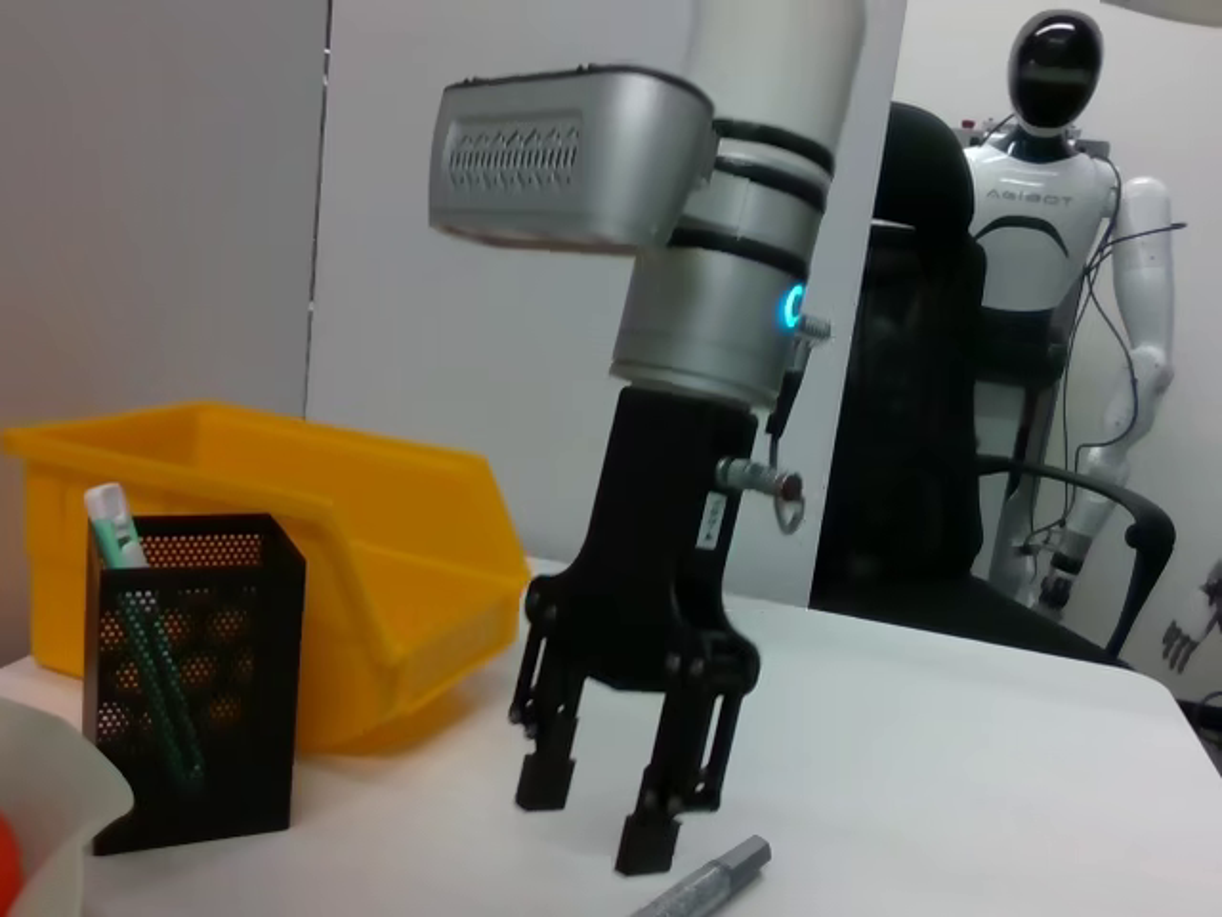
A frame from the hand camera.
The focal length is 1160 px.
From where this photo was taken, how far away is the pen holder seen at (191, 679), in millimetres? 427 mm.
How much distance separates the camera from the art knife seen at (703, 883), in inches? 16.9 in.
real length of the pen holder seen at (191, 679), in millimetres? 128 mm.
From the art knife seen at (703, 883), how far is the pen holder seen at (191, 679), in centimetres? 20.1 cm.
